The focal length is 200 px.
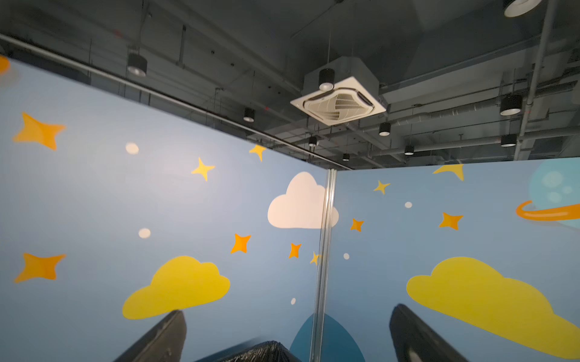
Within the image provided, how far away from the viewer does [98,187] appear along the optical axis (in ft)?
1.17

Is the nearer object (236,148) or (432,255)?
(236,148)

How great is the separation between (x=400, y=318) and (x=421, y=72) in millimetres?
2072

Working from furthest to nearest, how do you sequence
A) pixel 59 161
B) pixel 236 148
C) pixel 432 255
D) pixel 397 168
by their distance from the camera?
pixel 397 168
pixel 432 255
pixel 236 148
pixel 59 161

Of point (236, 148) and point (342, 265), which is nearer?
point (236, 148)

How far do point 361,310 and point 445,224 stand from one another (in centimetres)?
40.8

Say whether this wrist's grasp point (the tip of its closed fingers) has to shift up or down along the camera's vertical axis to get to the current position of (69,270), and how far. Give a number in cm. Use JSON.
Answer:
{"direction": "down", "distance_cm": 6.4}

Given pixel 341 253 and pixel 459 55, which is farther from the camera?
pixel 459 55

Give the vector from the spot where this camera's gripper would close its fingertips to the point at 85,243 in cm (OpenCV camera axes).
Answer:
(-34.7, 2.4, 25.7)

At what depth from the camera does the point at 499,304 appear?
1.689ft

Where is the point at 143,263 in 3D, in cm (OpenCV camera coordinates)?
(-29.3, 12.9, 41.6)

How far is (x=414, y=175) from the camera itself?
0.68 meters

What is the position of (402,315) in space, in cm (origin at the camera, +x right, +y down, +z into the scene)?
(4.8, 4.6, 8.4)

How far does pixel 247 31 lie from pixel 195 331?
6.314ft

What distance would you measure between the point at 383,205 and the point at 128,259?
0.75 metres

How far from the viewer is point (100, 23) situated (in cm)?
159.0

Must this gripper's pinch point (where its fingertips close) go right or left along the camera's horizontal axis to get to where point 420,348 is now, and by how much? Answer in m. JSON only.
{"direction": "right", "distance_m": 0.048}

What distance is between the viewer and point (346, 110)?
6.130 ft

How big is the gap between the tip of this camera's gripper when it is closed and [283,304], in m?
0.71

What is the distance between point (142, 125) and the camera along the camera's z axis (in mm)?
392

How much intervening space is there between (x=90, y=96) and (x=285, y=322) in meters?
0.78

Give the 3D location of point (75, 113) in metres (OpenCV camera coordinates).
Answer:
(-0.342, -0.127, 0.328)

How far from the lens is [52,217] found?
320mm

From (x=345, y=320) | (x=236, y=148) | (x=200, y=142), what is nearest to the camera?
(x=200, y=142)

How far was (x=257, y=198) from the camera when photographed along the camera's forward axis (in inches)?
23.92

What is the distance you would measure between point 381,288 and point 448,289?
0.19 metres

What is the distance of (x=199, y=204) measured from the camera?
485mm
